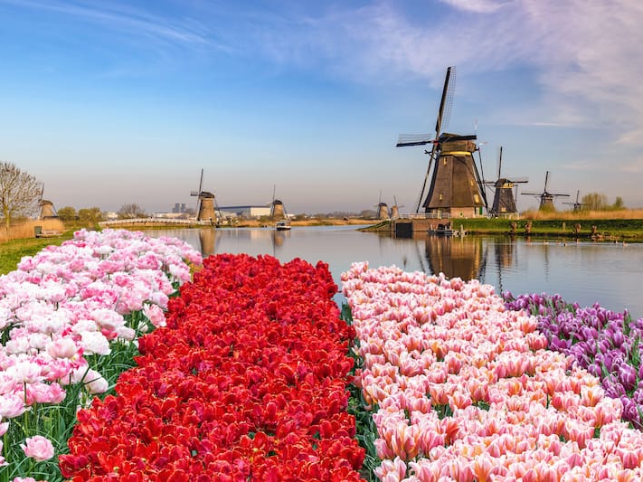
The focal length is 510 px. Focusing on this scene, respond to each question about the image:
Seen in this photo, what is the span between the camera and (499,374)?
3772mm

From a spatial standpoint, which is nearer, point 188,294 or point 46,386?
point 46,386

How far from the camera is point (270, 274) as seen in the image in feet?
27.0

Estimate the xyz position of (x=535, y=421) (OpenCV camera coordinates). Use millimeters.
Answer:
(1180, 996, 2777)

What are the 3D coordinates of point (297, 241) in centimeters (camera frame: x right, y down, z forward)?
(-235, 0, 5117)

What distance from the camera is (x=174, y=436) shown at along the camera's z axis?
8.35ft

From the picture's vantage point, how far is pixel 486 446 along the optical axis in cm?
245

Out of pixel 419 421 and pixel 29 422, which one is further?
pixel 29 422

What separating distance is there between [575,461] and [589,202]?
66.9 metres

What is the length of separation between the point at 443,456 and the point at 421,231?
53.5 metres

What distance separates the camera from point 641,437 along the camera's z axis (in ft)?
8.29

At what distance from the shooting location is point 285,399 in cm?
300

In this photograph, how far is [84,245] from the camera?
29.0 feet

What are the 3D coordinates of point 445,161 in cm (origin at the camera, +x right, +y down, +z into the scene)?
(1236, -793, 5050)

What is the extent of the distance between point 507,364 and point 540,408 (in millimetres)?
947

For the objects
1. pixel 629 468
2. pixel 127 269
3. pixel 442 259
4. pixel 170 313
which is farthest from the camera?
pixel 442 259

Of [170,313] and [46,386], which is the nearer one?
[46,386]

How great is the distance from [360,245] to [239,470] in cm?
3747

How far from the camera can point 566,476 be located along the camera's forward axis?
2.13m

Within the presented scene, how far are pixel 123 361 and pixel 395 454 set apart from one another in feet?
9.64

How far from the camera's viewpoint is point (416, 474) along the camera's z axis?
224cm

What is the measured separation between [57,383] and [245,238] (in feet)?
176

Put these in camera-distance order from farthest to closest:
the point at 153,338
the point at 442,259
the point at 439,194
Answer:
the point at 439,194 > the point at 442,259 > the point at 153,338
